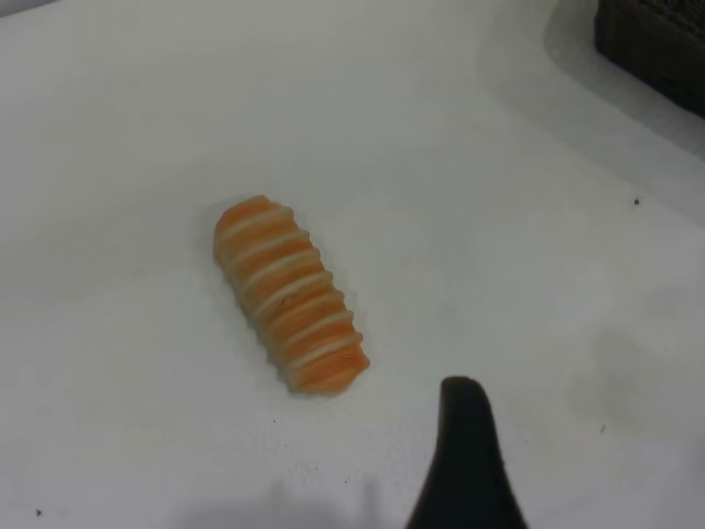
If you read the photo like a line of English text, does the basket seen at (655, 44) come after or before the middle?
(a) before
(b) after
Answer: (b)
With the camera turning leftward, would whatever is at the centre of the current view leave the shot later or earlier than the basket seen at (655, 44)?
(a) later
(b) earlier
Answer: (a)
